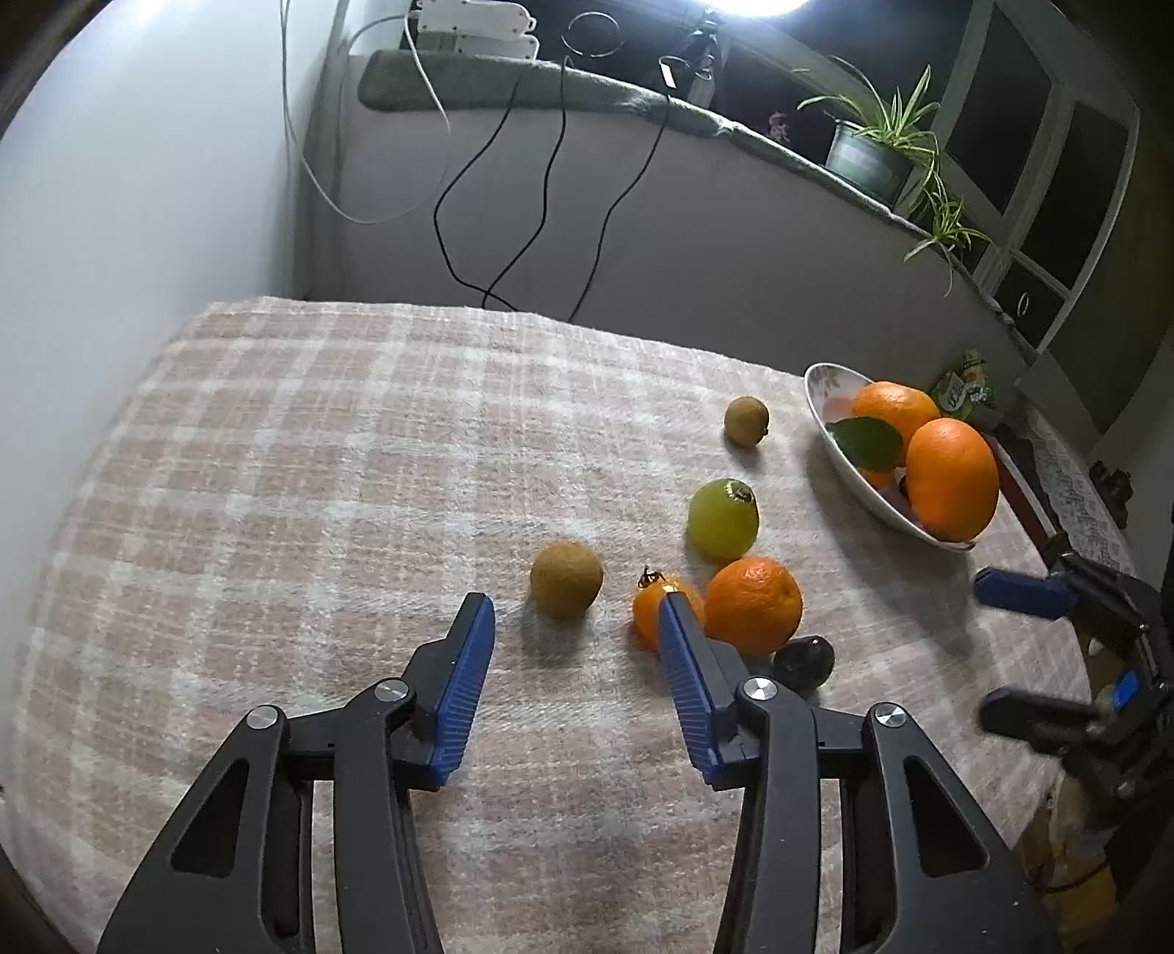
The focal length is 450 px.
<question>If air were blown at the dark plum from the photo's middle outward, which way would the dark plum be pushed, right or left?</question>
<answer>right</answer>
<question>If you widened the canvas to add room next to the mandarin at 752,605 on the side away from the brown kiwi, which edge would you extend, left or right?</question>
<answer>right</answer>
<question>Imagine wiping the image blank with a sideways stroke beginning at the right border. Does the dark plum vanish ahead of the centre point?</question>
<answer>yes</answer>
